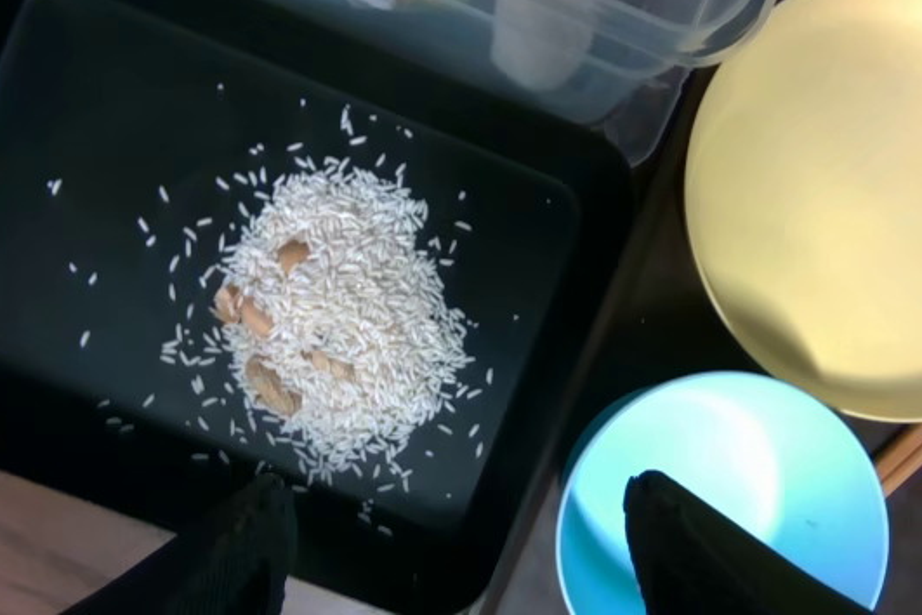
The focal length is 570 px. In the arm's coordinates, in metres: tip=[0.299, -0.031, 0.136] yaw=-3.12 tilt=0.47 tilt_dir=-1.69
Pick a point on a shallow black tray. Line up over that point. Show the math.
Shallow black tray: pixel (18, 423)
Spot straight below the gripper: (429, 388)
Error right in the image ≈ -0.161 m
Error up in the image ≈ -0.014 m
Image right, in the arm's axes = (cos(yaw), sin(yaw)) = (cos(-3.12), sin(-3.12)) = (-1.000, -0.022)
Image up, in the arm's axes = (-sin(yaw), cos(yaw)) = (0.022, -1.000)
Move = error right × image right + error up × image up = -0.161 × (-1.000, -0.022) + (-0.014) × (0.022, -1.000) = (0.161, 0.018) m
Target = tip + move = (0.299, -0.031) + (0.161, 0.018) = (0.460, -0.013) m
Length of the move = √(0.161² + 0.018²) = 0.162 m
Lined up before moving (within 0.02 m)? 0.162 ≥ 0.02, so no
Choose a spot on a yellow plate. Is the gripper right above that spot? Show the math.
Yellow plate: pixel (846, 160)
Spot straight below the gripper: (429, 388)
Error right in the image ≈ 0.180 m
Error up in the image ≈ 0.099 m
Image right, in the arm's axes = (cos(yaw), sin(yaw)) = (cos(-3.12), sin(-3.12)) = (-1.000, -0.022)
Image up, in the arm's axes = (-sin(yaw), cos(yaw)) = (0.022, -1.000)
Move = error right × image right + error up × image up = 0.180 × (-1.000, -0.022) + 0.099 × (0.022, -1.000) = (-0.178, -0.103) m
Target = tip + move = (0.299, -0.031) + (-0.178, -0.103) = (0.121, -0.134) m
Length of the move = √((-0.178)² + (-0.103)²) = 0.206 m
Lined up (within 0.02 m)? 0.206 ≥ 0.02, so no
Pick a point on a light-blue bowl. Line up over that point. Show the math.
Light-blue bowl: pixel (726, 429)
Spot straight below the gripper: (429, 388)
Error right in the image ≈ 0.128 m
Error up in the image ≈ -0.018 m
Image right, in the arm's axes = (cos(yaw), sin(yaw)) = (cos(-3.12), sin(-3.12)) = (-1.000, -0.022)
Image up, in the arm's axes = (-sin(yaw), cos(yaw)) = (0.022, -1.000)
Move = error right × image right + error up × image up = 0.128 × (-1.000, -0.022) + (-0.018) × (0.022, -1.000) = (-0.128, 0.015) m
Target = tip + move = (0.299, -0.031) + (-0.128, 0.015) = (0.171, -0.016) m
Length of the move = √((-0.128)² + 0.015²) = 0.129 m
Lined up before moving (within 0.02 m)? 0.129 ≥ 0.02, so no
